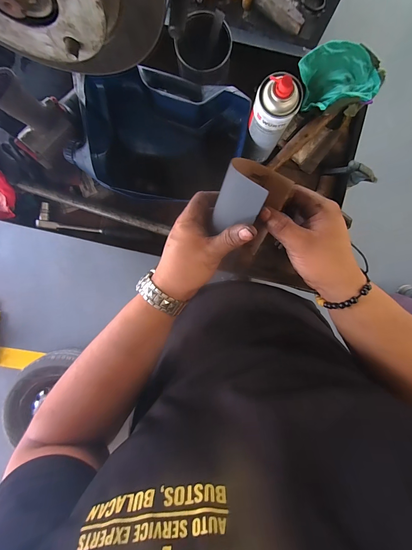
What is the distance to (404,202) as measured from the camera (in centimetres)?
162.3

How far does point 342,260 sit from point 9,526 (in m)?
0.361

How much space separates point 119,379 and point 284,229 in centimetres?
24.5

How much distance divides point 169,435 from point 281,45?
161.4 cm

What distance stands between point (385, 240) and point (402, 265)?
0.204 m

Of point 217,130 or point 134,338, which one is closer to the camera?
point 134,338

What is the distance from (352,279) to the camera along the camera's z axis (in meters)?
0.269

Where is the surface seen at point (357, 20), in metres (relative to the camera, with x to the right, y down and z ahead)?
(0.790, -1.334, 1.309)

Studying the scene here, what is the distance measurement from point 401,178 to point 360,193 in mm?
263

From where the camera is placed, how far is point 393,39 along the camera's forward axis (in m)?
1.326

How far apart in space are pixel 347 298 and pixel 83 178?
21.10 inches

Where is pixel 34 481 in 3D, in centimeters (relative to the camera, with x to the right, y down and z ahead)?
(-15.7, 18.8, 24.6)

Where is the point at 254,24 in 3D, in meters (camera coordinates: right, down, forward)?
(0.230, -1.190, 1.195)

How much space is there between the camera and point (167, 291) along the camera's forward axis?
11.20 inches

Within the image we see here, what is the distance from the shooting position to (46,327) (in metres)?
1.432

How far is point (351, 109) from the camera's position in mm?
482

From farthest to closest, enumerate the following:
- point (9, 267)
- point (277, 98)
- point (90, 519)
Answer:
point (9, 267)
point (277, 98)
point (90, 519)

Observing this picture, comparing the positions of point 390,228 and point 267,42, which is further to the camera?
point 390,228

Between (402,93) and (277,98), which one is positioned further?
(402,93)

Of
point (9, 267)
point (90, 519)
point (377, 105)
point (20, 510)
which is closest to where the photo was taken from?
point (90, 519)

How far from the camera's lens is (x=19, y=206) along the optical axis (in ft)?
1.761

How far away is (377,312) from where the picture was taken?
0.274 m

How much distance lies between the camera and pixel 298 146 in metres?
0.521
